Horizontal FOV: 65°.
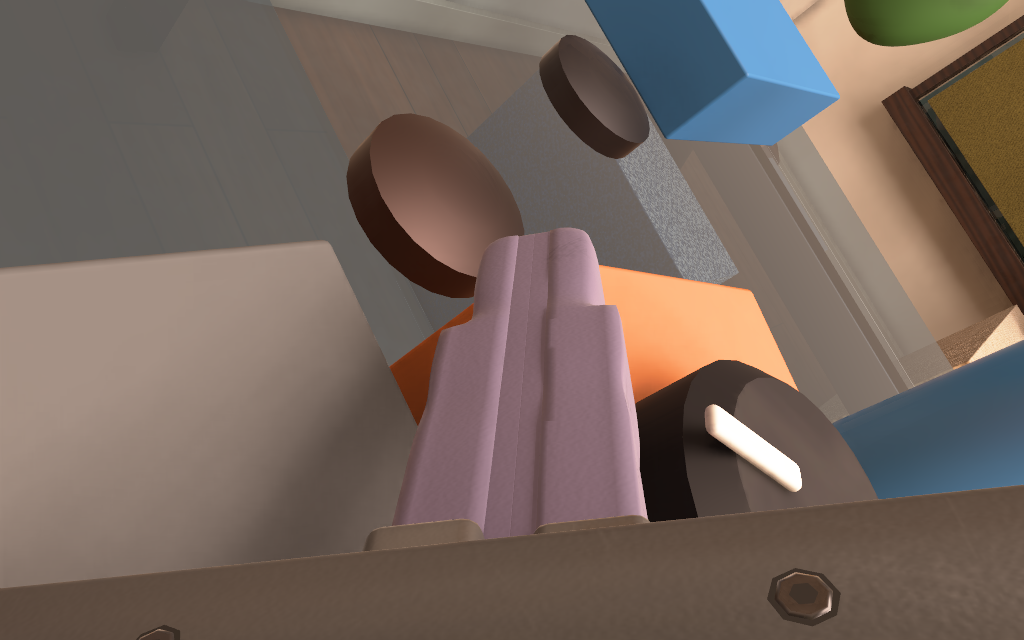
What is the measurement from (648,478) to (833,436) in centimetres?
5.4

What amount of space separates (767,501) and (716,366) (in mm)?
32

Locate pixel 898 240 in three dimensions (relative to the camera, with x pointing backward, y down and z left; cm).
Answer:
(-275.6, -27.1, -131.7)

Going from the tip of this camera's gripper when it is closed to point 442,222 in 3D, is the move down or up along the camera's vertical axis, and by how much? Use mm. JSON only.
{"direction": "up", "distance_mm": 24}

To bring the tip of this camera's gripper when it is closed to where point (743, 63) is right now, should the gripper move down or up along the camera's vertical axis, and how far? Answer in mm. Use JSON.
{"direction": "up", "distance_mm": 134}

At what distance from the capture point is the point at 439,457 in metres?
0.097

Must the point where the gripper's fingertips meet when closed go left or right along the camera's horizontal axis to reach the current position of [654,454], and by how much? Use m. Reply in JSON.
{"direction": "right", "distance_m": 0.020}

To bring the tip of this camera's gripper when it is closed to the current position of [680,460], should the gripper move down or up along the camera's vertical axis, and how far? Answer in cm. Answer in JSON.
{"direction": "down", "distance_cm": 3.3}

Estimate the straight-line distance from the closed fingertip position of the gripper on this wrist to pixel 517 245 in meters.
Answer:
0.012

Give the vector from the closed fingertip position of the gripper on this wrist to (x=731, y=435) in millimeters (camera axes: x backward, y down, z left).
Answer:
(11, 28, -32)

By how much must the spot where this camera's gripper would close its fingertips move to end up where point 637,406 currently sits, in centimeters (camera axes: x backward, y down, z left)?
(-1.9, 2.6, -2.0)

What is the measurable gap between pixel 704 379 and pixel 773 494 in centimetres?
2.6

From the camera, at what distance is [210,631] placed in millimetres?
65

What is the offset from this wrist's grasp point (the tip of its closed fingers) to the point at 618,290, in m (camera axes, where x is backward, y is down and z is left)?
(-0.041, 0.001, -0.019)

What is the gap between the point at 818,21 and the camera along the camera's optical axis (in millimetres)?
2807

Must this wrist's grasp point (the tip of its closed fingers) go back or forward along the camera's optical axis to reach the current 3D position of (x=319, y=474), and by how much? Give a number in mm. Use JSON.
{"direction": "back", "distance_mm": 22}

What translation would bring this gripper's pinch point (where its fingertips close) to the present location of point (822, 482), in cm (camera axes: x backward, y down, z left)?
(-1.1, 4.1, -5.6)

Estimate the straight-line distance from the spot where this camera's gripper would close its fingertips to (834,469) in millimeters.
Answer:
75

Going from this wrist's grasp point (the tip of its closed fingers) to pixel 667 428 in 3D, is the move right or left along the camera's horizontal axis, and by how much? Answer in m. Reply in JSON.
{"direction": "right", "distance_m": 0.023}

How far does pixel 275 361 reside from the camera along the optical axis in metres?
0.135
